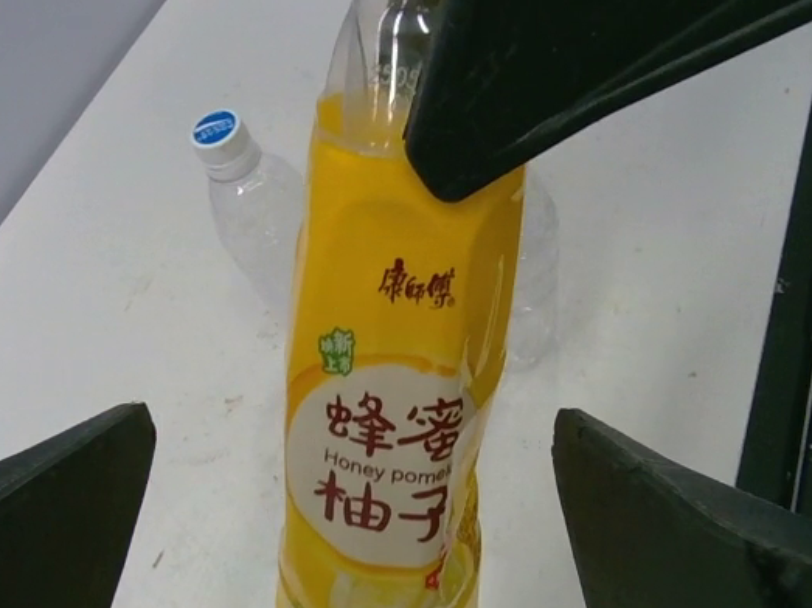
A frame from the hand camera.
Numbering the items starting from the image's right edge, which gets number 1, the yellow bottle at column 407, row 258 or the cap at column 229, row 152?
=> the yellow bottle
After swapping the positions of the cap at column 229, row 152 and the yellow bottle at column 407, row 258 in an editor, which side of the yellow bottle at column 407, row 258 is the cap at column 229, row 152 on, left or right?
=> right
